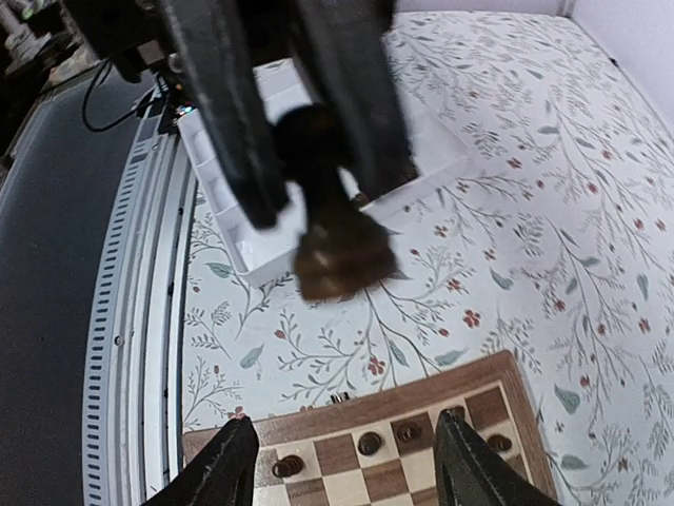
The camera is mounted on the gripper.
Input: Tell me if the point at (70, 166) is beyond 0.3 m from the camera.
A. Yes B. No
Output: A. Yes
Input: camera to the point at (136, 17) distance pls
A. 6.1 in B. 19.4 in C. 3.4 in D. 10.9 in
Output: C. 3.4 in
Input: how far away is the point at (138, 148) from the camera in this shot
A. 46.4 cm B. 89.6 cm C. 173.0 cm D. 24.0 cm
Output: A. 46.4 cm
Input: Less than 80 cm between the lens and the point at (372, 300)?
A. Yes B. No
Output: A. Yes
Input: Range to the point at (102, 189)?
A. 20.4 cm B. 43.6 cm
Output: B. 43.6 cm
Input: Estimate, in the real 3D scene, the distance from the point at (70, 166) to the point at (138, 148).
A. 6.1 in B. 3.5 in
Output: A. 6.1 in
